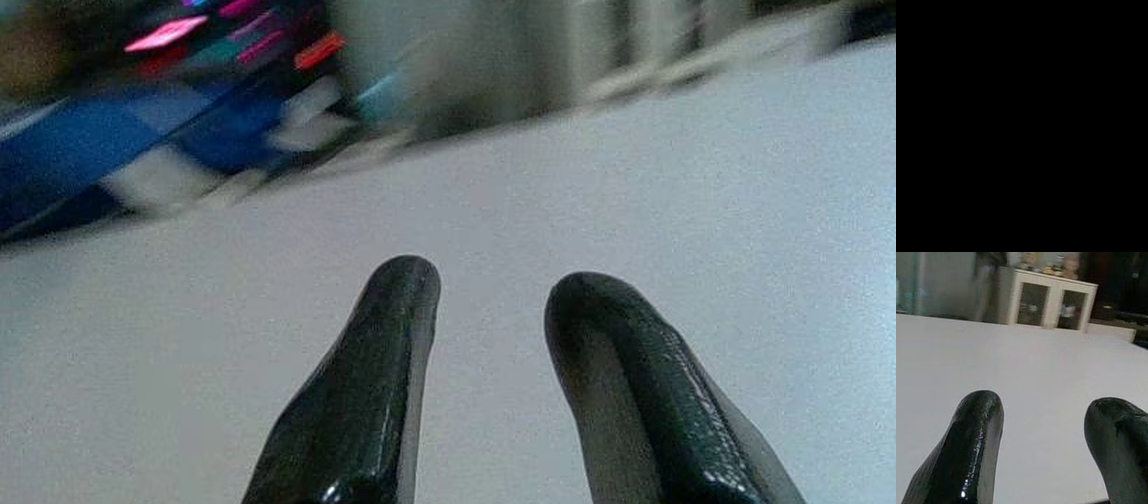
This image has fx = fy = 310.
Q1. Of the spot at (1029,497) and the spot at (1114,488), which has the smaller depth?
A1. the spot at (1114,488)

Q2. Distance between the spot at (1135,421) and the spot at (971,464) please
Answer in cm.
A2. 4.1 cm

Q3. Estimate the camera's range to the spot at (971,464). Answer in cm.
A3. 6.4 cm

